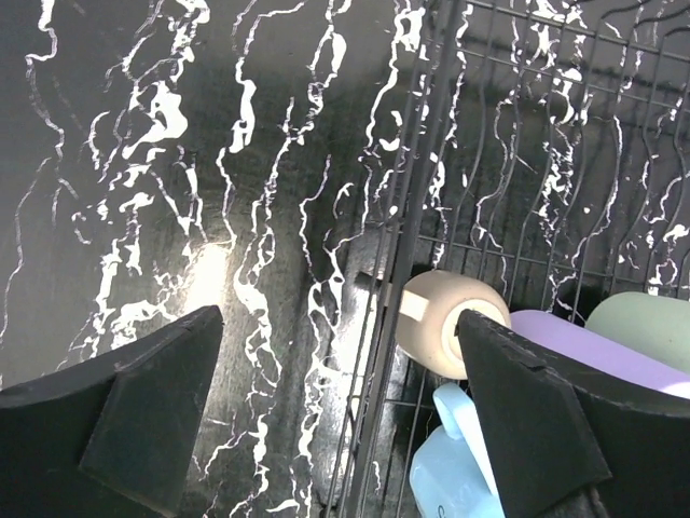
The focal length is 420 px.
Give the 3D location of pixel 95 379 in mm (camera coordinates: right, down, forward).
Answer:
(-49, 22, 80)

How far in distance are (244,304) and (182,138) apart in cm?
12.5

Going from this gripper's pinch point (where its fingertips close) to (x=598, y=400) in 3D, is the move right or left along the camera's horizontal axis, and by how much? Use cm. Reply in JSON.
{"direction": "right", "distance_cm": 4.6}

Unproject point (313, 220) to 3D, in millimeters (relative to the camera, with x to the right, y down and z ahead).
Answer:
(-24, -31, 306)

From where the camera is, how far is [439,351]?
238 mm

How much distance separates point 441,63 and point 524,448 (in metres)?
0.289

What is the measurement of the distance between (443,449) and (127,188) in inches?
10.92

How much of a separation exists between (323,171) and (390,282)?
0.312 ft

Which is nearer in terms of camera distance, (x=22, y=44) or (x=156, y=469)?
(x=156, y=469)

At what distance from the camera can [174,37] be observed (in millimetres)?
291

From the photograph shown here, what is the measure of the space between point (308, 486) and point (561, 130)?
0.334 meters

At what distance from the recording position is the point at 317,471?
31.4cm

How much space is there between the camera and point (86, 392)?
72mm

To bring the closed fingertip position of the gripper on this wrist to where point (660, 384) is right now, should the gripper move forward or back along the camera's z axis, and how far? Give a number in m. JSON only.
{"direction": "forward", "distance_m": 0.030}

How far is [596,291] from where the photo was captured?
33.1 centimetres

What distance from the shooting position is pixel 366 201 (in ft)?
1.016

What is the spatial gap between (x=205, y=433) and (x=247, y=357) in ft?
0.207

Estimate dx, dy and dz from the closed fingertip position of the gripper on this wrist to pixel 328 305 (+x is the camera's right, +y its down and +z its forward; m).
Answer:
(-0.012, 0.012, 0.160)

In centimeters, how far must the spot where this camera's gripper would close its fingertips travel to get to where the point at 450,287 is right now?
11.1

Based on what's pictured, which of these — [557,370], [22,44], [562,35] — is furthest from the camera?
[562,35]

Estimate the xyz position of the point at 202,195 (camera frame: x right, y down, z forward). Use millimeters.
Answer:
(-102, -48, 297)

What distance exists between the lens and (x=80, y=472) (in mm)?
70

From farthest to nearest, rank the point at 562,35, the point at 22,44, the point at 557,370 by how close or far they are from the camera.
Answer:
1. the point at 562,35
2. the point at 22,44
3. the point at 557,370

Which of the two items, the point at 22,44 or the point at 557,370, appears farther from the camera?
the point at 22,44

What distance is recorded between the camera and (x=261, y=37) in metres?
0.298

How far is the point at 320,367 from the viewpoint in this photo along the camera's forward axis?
1.020ft

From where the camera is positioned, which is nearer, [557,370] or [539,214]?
[557,370]
